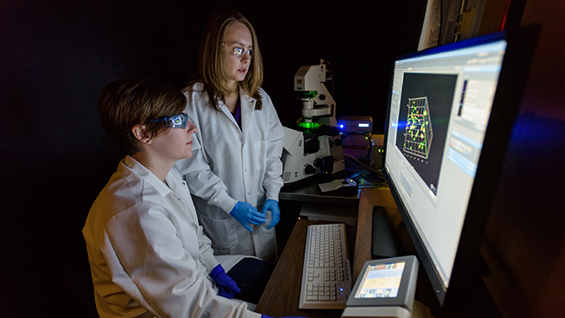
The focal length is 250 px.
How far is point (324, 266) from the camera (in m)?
0.90
